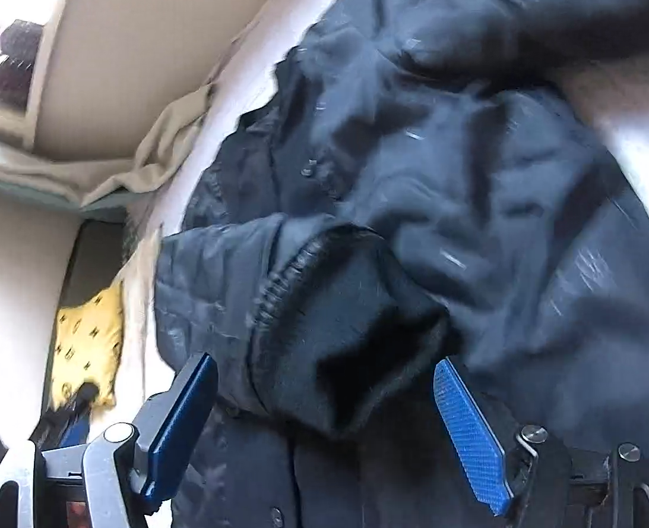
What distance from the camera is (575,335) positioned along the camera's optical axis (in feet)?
0.311

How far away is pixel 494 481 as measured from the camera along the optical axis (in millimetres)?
60

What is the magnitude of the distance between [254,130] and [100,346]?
0.705 metres

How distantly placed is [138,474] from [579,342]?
124 millimetres

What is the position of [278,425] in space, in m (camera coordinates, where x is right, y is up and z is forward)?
(-0.031, -0.110, 0.232)

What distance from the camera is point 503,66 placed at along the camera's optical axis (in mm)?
121

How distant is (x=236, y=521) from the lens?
0.234 m

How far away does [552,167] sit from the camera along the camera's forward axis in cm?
11.2

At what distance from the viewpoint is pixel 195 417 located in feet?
0.281

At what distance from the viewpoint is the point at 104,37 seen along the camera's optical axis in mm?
702

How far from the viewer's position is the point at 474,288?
13.9 centimetres

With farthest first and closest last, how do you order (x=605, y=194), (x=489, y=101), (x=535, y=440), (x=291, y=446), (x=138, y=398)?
1. (x=138, y=398)
2. (x=291, y=446)
3. (x=489, y=101)
4. (x=605, y=194)
5. (x=535, y=440)

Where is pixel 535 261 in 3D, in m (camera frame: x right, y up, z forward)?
(0.076, 0.001, 0.117)

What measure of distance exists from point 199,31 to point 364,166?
0.835m

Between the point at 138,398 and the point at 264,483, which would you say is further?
the point at 138,398

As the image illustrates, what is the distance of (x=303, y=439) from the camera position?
20.7 centimetres

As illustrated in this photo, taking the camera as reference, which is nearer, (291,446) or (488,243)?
(488,243)

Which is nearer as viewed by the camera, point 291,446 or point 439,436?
point 439,436

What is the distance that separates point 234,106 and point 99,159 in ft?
2.320

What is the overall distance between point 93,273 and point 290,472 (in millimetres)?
1178

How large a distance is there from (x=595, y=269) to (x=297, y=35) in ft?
1.736

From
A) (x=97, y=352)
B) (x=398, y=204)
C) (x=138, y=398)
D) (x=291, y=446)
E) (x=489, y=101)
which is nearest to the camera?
(x=489, y=101)

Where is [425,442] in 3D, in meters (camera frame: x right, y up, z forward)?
(0.044, -0.078, 0.143)
